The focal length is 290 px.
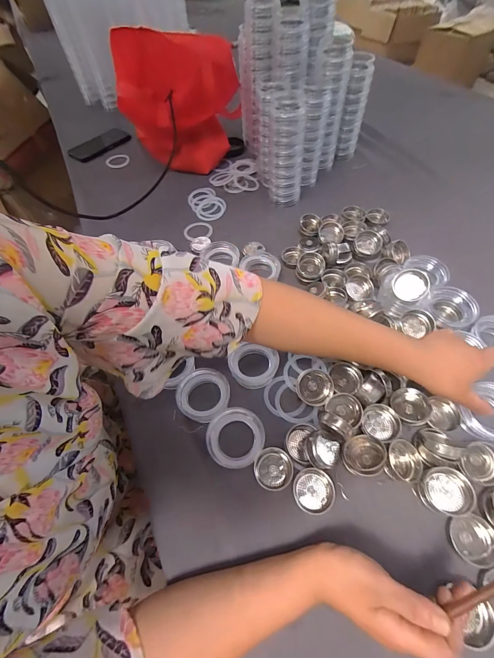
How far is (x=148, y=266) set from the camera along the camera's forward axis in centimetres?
22.7

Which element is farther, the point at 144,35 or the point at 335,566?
the point at 144,35

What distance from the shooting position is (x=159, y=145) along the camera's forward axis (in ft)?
2.14

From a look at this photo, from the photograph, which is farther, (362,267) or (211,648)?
(362,267)

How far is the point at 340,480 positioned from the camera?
34.6 centimetres

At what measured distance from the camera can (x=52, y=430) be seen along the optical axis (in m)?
0.25

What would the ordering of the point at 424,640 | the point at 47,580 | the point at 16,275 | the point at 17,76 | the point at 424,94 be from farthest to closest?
the point at 17,76 > the point at 424,94 > the point at 47,580 > the point at 424,640 > the point at 16,275

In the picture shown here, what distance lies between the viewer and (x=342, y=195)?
0.70 meters

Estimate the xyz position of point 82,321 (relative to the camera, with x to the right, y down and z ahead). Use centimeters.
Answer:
(-12.3, -0.5, 21.6)

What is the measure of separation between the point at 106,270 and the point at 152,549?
15.38 inches

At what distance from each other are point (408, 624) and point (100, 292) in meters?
0.34

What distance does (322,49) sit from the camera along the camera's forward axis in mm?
565

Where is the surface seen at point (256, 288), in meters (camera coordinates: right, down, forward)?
(0.008, -0.037, 0.265)

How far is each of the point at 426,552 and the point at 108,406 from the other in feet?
1.60

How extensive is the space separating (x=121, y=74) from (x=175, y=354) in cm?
73.5

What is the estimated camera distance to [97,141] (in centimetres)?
90.3

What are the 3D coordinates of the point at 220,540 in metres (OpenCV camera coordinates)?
(-0.029, 0.236, 0.322)

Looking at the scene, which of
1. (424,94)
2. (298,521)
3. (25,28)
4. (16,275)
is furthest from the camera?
(25,28)

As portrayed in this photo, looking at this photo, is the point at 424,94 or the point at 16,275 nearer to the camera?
the point at 16,275

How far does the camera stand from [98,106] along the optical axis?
38.28 inches

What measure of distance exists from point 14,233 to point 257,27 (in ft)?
2.35

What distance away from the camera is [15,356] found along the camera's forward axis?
197 mm

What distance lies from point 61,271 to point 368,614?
34.5cm
